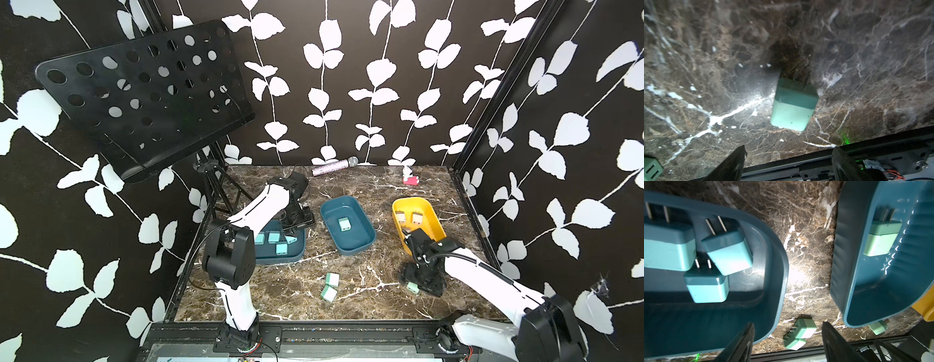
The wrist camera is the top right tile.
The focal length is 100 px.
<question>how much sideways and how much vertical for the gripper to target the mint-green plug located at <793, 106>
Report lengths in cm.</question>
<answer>To face the mint-green plug located at <793, 106> head-on, the hand should translate 0.5 centimeters to the right and 3.2 centimeters up.</answer>
